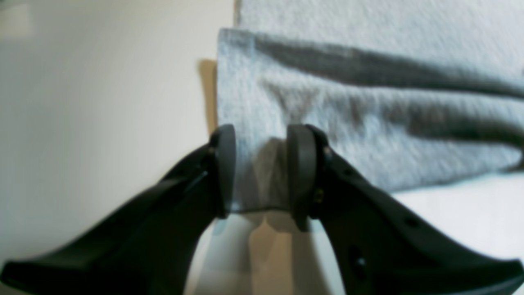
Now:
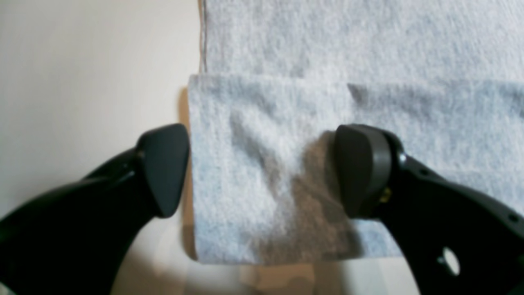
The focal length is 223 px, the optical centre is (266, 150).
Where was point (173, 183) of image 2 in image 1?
on the gripper
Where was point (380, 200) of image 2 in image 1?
on the gripper
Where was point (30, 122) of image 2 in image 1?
out of view
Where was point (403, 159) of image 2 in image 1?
on the gripper
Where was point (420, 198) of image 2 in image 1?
on the gripper
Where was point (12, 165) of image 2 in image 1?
out of view
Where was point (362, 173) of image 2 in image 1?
on the gripper
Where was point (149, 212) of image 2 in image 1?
on the gripper
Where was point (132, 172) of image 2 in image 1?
on the gripper
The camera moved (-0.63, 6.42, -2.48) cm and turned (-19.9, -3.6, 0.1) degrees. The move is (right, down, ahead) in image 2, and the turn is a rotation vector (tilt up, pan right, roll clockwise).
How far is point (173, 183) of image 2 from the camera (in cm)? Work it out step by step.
In image 1: it moves with the camera, so can't triangulate
Estimated depth ≈ 9.0 cm
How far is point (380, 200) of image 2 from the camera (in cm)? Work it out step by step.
In image 1: it moves with the camera, so can't triangulate
Estimated depth ≈ 7.6 cm
